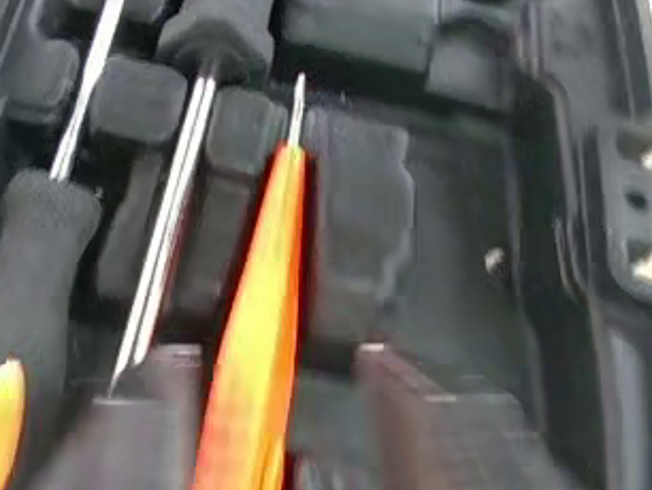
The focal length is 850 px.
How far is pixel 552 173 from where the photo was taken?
0.191m

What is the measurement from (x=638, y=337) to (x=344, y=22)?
9.2 centimetres

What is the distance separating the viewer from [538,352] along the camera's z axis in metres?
0.179

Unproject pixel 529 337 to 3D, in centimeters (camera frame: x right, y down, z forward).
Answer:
(4.2, 2.0, 18.2)

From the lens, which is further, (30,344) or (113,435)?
(30,344)

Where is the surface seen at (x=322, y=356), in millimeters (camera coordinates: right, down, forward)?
(-1, 21, 157)

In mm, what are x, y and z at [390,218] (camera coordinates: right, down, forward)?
(12, -5, 167)

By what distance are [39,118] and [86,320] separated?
0.042m

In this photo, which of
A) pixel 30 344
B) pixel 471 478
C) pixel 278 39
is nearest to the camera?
pixel 471 478

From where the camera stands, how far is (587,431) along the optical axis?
0.162m

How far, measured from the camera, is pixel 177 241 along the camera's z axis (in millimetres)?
155

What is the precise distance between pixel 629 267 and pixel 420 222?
44 millimetres

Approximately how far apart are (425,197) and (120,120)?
0.231 ft

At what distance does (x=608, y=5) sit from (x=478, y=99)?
41mm

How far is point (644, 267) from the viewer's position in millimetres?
204

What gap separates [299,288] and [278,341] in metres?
0.013

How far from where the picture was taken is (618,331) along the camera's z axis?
168 mm

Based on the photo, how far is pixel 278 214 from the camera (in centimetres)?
16.1

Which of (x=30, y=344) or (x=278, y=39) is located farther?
(x=278, y=39)

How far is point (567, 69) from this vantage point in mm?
202

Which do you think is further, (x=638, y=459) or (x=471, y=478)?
(x=638, y=459)

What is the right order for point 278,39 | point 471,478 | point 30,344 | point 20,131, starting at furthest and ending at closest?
point 278,39
point 20,131
point 30,344
point 471,478

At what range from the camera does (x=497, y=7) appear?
217 millimetres
